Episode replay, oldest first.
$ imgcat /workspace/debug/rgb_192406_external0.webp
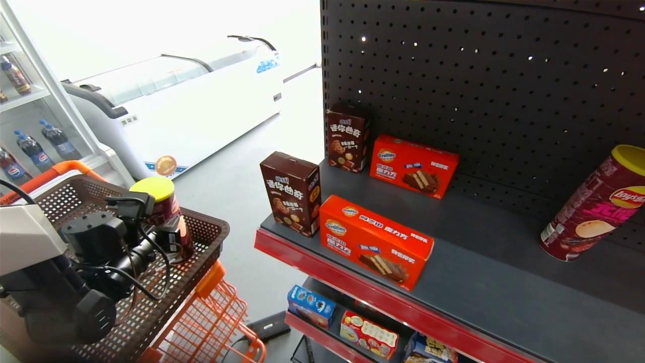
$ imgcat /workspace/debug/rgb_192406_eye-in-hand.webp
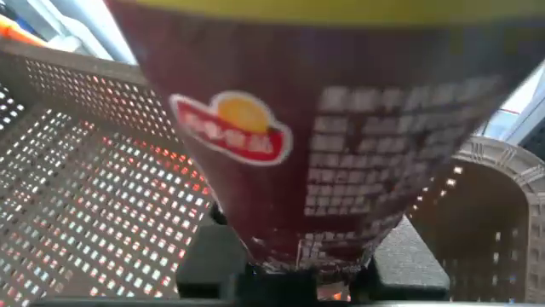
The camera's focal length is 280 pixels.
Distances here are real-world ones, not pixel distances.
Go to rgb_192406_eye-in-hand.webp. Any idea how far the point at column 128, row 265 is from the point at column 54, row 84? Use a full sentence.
The point at column 54, row 84 lies at a distance from the point at column 128, row 265 of about 0.225 m.
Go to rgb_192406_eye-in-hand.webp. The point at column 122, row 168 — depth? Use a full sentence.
The distance from the camera to the point at column 122, row 168 is 0.295 m.
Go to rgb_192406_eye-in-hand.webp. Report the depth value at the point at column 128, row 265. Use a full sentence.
The point at column 128, row 265 has a depth from the camera of 0.241 m.
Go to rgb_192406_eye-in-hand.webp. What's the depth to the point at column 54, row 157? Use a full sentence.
The point at column 54, row 157 lies at roughly 0.325 m from the camera.
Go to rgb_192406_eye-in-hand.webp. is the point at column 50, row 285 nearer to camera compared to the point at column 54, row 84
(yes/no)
Yes.
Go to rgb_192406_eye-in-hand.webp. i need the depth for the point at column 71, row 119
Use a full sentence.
The image puts the point at column 71, row 119 at a depth of 0.351 m.
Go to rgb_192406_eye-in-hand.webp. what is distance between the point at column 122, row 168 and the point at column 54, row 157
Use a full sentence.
The real-world distance between the point at column 122, row 168 and the point at column 54, row 157 is approximately 0.103 m.
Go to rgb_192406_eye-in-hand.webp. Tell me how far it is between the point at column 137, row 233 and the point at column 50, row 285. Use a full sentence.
The Euclidean distance from the point at column 137, row 233 to the point at column 50, row 285 measures 0.087 m.
